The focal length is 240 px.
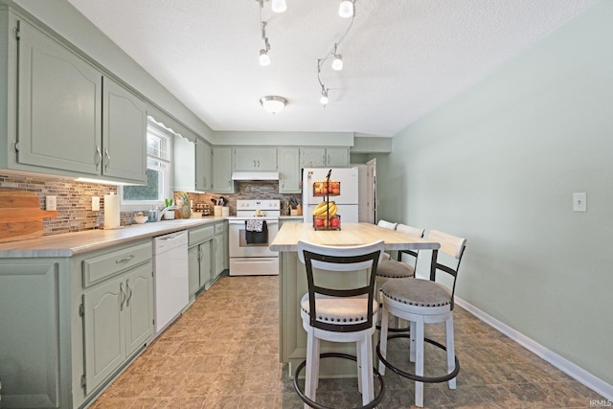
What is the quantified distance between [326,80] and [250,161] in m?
2.21

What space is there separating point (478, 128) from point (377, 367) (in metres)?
2.35

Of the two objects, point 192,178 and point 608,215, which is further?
point 192,178

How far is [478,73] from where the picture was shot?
7.43 feet

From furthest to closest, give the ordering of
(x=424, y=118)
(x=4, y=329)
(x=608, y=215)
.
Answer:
(x=424, y=118) > (x=608, y=215) > (x=4, y=329)

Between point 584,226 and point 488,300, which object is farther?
point 488,300

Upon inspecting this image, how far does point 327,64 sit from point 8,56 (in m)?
1.93

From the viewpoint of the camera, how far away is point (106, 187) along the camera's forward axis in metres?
2.26

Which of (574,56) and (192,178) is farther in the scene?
(192,178)

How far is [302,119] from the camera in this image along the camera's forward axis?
11.5 ft

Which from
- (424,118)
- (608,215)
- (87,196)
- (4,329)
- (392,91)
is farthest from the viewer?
(424,118)

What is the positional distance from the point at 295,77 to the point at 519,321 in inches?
111

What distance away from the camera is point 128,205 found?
2.59 meters

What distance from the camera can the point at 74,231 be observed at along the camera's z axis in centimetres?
189

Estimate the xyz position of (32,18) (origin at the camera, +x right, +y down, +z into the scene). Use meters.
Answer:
(-1.44, -0.97, 1.28)

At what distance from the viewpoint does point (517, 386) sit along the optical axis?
149 cm

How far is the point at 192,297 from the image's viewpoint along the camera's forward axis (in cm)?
270

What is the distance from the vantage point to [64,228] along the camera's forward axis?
1.81m

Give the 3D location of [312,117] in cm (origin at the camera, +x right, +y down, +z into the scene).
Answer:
(9, -122, 343)

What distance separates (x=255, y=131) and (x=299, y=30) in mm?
2582

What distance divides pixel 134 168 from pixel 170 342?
1.50 metres

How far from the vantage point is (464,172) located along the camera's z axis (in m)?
2.64

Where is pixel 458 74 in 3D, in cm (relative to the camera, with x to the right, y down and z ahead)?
(142, -122, 228)
